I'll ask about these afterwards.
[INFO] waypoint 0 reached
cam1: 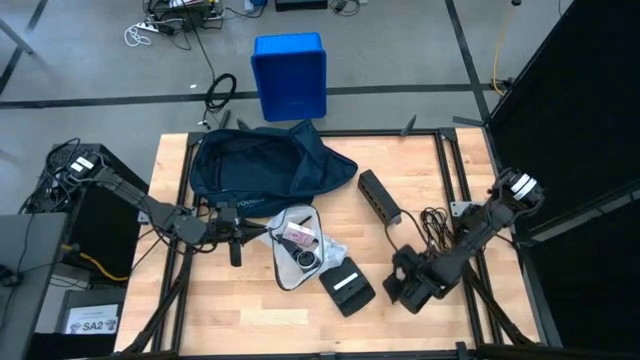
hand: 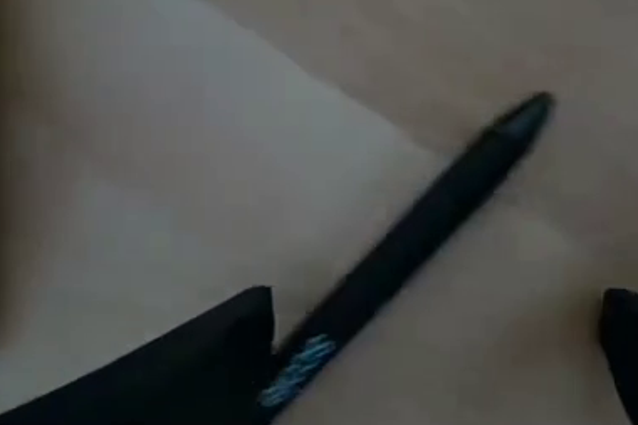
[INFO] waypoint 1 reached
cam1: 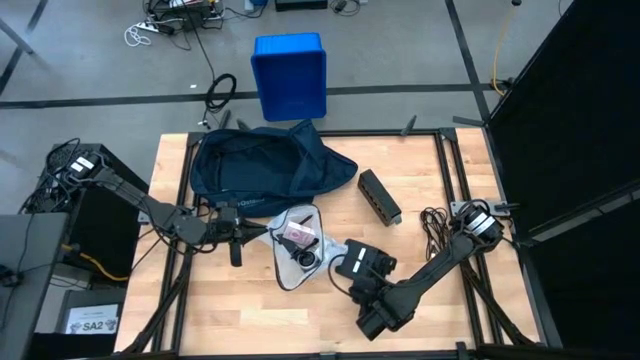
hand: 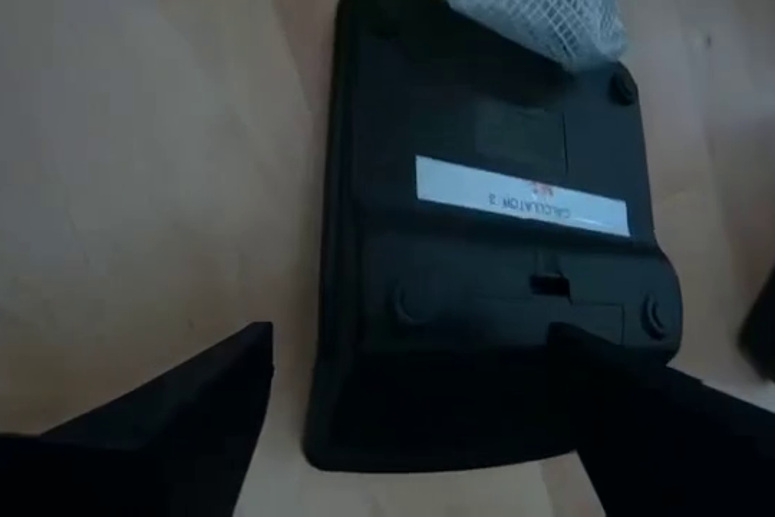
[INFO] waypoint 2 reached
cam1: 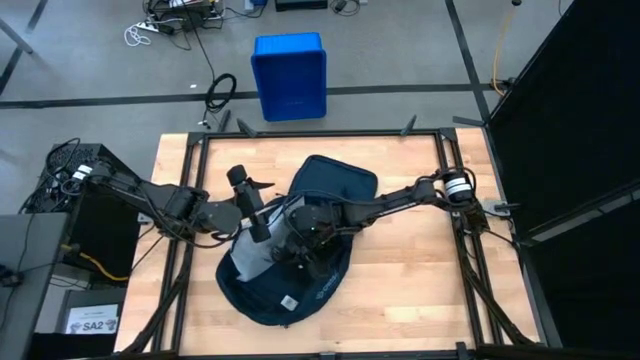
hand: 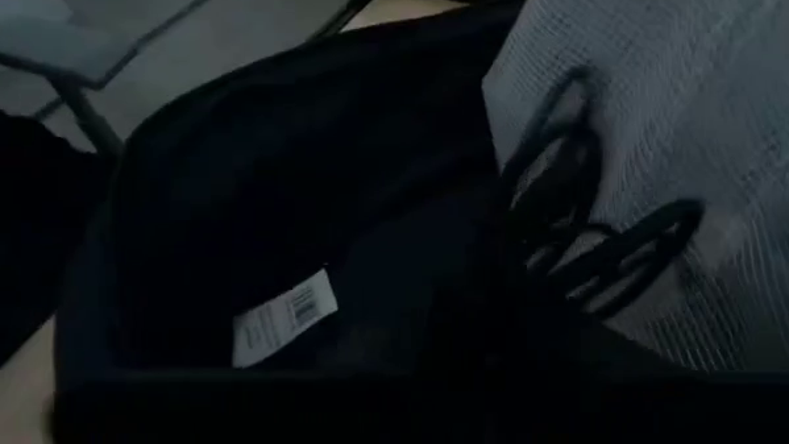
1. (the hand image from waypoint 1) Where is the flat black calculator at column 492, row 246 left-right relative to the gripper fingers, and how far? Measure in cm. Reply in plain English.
The sideways correction needed to align the end effector with the flat black calculator at column 492, row 246 is 2.2 cm right.
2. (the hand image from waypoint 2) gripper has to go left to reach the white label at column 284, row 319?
yes
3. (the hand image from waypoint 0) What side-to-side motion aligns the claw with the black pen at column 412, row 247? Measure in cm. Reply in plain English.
Laterally, the black pen at column 412, row 247 lies away from the gripper tips by 0.7 cm left.
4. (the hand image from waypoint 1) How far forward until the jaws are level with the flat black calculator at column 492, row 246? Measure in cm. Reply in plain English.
In the gripper's forward direction, the gap from the tips to the flat black calculator at column 492, row 246 measures 1.8 cm.
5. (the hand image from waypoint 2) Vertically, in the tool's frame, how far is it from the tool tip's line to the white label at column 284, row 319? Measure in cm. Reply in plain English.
From the hand camera's perspective, the white label at column 284, row 319 is offset from the gripper centerline by 6.8 cm down.
